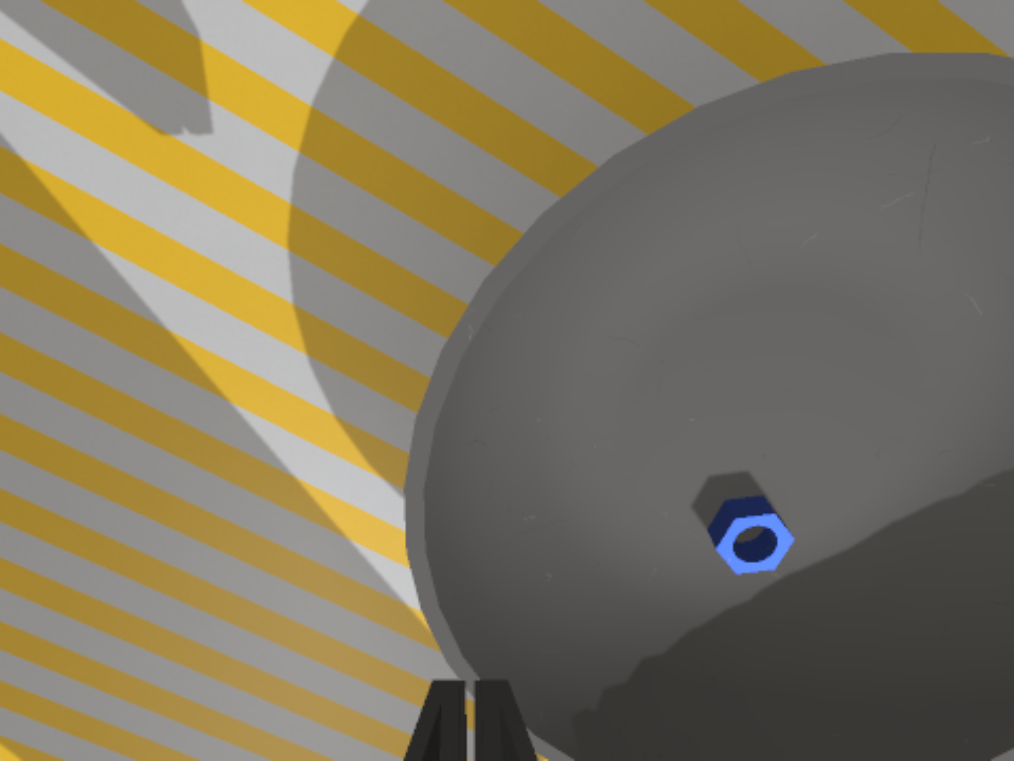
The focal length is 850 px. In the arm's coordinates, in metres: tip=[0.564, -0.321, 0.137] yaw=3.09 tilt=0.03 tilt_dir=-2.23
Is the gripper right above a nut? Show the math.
Nut: pixel (755, 548)
Spot straight below the gripper: (463, 479)
Gap right in the image ≈ 0.057 m
Gap up in the image ≈ -0.025 m
Image right, in the arm's axes = (cos(yaw), sin(yaw)) = (cos(3.09), sin(3.09)) = (-0.999, 0.052)
Image up, in the arm's axes = (-sin(yaw), cos(yaw)) = (-0.052, -0.999)
Move = gap right × image right + gap up × image up = 0.057 × (-0.999, 0.052) + (-0.025) × (-0.052, -0.999) = (-0.056, 0.028) m
Goal = tip + move = (0.564, -0.321) + (-0.056, 0.028) = (0.508, -0.293) m
Length of the move = √((-0.056)² + 0.028²) = 0.063 m
Lined up (within 0.02 m)? 0.063 ≥ 0.02, so no
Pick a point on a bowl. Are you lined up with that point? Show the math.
Bowl: pixel (827, 379)
Spot straight below the gripper: (463, 479)
Gap right in the image ≈ 0.067 m
Gap up in the image ≈ 0.009 m
Image right, in the arm's axes = (cos(yaw), sin(yaw)) = (cos(3.09), sin(3.09)) = (-0.999, 0.052)
Image up, in the arm's axes = (-sin(yaw), cos(yaw)) = (-0.052, -0.999)
Move = gap right × image right + gap up × image up = 0.067 × (-0.999, 0.052) + 0.009 × (-0.052, -0.999) = (-0.067, -0.006) m
Goal = tip + move = (0.564, -0.321) + (-0.067, -0.006) = (0.497, -0.327) m
Length of the move = √((-0.067)² + (-0.006)²) = 0.067 m
Lined up (within 0.02 m)? 0.067 ≥ 0.02, so no
